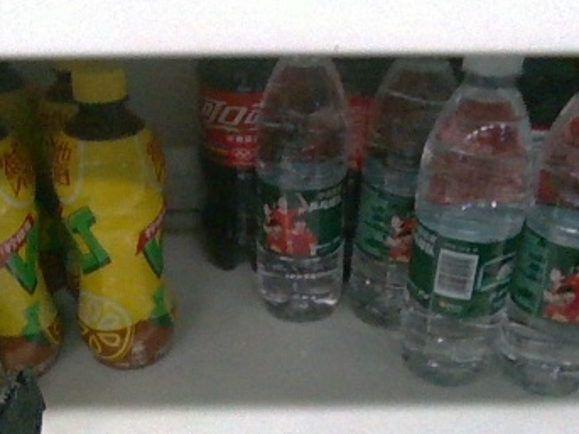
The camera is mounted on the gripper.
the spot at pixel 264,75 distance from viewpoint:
475 mm.
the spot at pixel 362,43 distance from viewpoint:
203 mm.
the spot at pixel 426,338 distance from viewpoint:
440 mm.
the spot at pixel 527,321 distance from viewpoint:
427 mm.
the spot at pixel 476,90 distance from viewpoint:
378 mm.
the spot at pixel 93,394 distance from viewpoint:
433 mm.
